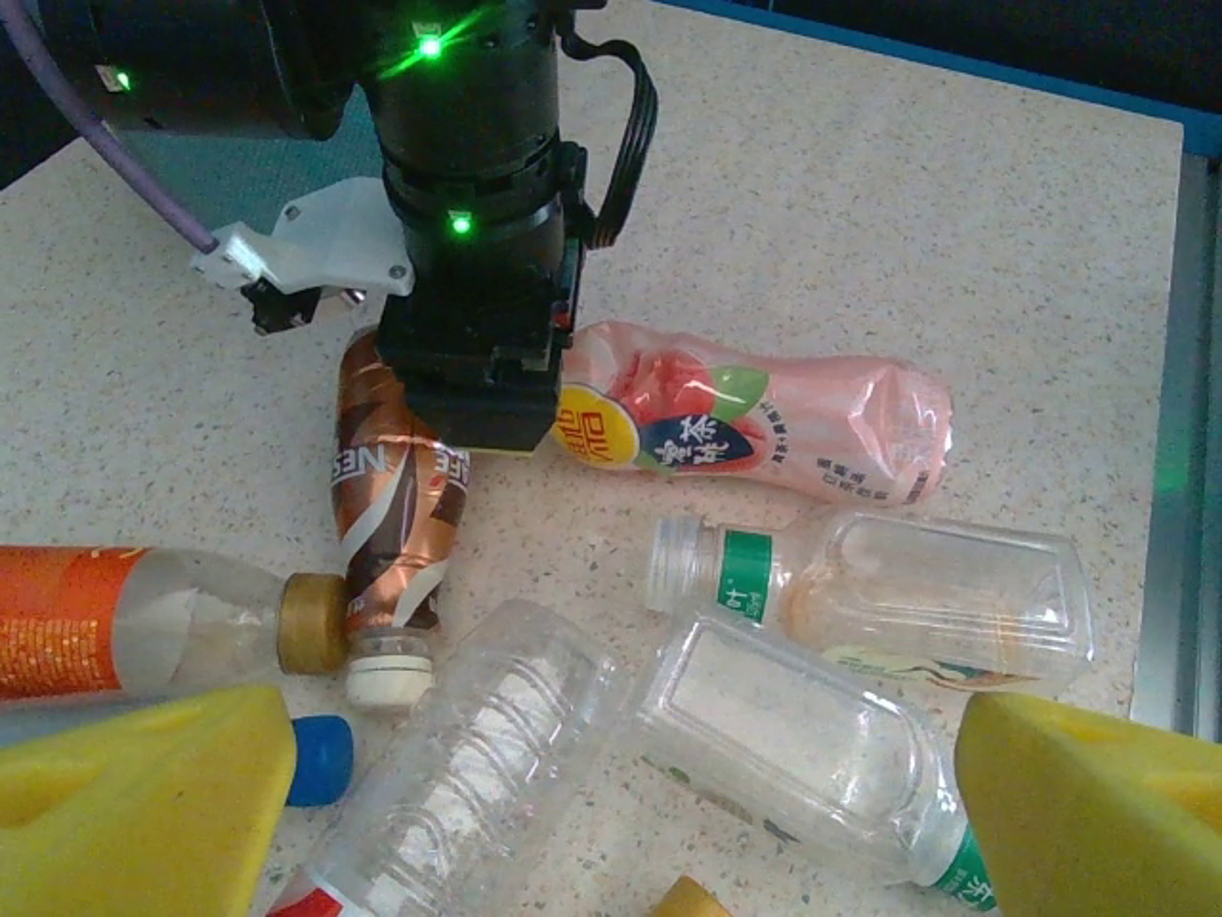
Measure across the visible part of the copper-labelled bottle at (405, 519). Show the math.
Actual span ~ 4.9 cm
Edge pixels: (337, 519), (459, 519)
Span in pixels = 459 - 337 = 122 px
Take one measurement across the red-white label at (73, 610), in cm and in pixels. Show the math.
Actual span ~ 5.3 cm
Edge pixels: (73, 549), (73, 692)
Span in pixels = 692 - 549 = 143 px
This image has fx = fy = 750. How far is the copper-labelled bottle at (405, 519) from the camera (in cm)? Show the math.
Distance = focal length * actual span / span in pixels = 750 * 4.9 / 122 = 30.1 cm
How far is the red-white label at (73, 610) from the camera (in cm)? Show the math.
Distance = focal length * actual span / span in pixels = 750 * 5.3 / 143 = 27.8 cm
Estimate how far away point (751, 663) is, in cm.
25.0
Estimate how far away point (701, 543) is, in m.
0.291
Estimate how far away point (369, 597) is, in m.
0.290
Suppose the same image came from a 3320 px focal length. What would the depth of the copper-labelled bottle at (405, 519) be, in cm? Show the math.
Distance = focal length * actual span / span in pixels = 3320 * 4.9 / 122 = 133.3 cm
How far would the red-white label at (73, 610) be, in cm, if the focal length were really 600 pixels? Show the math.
Distance = focal length * actual span / span in pixels = 600 * 5.3 / 143 = 22.2 cm
